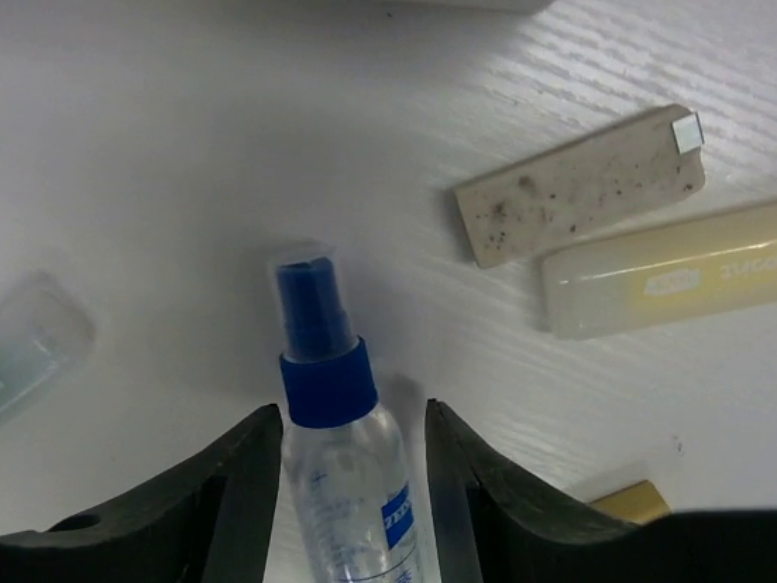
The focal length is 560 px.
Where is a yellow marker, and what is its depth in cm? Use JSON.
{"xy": [738, 260], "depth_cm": 13.2}
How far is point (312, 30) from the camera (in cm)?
12.8
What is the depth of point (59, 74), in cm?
13.3
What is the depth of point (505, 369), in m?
0.157
